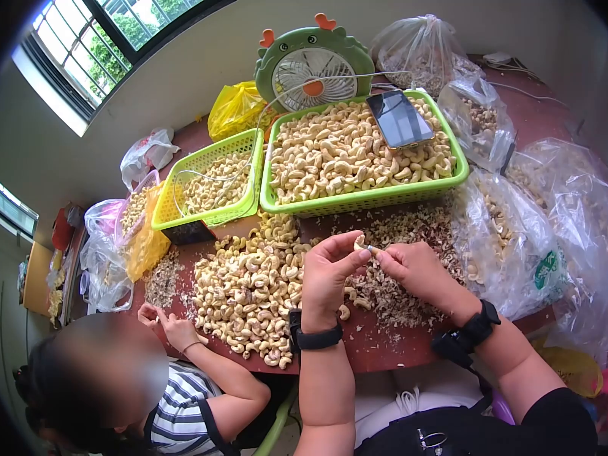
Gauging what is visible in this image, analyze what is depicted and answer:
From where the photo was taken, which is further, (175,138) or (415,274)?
(175,138)

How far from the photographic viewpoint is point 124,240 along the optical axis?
2.134 ft

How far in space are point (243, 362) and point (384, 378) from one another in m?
0.29

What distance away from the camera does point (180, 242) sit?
1.919 ft

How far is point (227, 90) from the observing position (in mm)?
596

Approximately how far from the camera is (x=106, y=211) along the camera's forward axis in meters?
0.77

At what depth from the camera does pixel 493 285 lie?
0.850ft

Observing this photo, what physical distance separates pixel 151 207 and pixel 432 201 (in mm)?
705

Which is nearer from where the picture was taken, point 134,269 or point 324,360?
point 324,360

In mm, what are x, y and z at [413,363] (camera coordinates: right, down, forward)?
(163, 206, 282)

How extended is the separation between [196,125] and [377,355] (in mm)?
1086

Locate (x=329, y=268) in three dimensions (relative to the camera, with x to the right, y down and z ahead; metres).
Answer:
(0.031, 0.049, 0.280)

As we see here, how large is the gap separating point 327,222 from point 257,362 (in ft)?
0.96

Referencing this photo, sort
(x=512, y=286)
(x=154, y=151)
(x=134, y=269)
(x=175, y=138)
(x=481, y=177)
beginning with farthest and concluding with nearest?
(x=175, y=138) → (x=154, y=151) → (x=134, y=269) → (x=481, y=177) → (x=512, y=286)

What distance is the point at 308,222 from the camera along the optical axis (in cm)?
45.3

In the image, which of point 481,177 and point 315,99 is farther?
point 315,99

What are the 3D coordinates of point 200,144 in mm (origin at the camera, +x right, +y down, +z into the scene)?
(-410, -330, 811)

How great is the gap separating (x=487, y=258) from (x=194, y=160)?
741mm

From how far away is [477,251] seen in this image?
27.9 centimetres

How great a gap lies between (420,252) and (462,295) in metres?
0.08

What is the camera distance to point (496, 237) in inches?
10.85

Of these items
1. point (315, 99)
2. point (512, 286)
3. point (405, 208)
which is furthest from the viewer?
point (315, 99)

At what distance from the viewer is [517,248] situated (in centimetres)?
20.6
